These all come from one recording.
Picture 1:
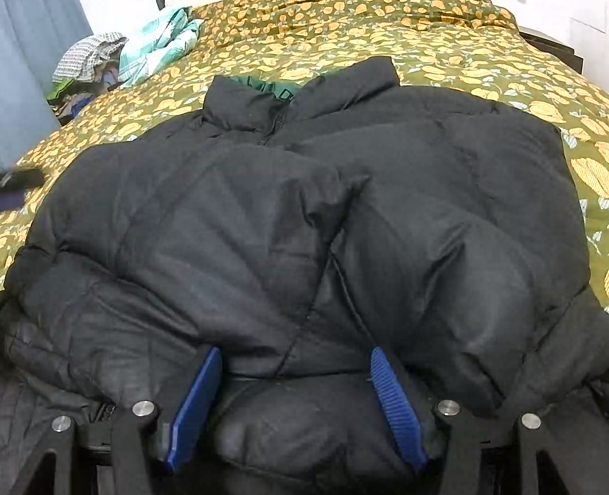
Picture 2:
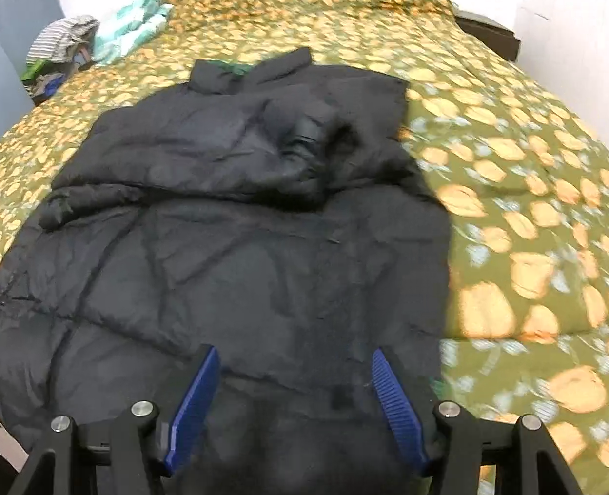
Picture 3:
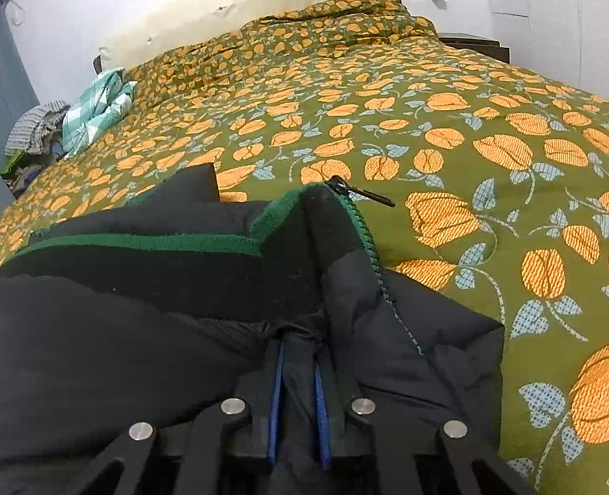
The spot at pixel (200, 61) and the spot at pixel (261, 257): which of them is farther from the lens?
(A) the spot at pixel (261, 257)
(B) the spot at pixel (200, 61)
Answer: B
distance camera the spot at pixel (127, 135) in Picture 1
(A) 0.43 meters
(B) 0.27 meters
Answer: A
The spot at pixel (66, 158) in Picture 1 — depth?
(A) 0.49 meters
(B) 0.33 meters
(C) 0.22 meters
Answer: A
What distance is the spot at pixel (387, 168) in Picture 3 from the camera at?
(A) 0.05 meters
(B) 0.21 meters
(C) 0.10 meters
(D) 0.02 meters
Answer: B
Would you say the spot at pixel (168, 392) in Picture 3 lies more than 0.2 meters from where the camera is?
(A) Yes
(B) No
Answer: B
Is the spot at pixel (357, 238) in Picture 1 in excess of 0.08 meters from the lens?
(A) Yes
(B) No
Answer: A
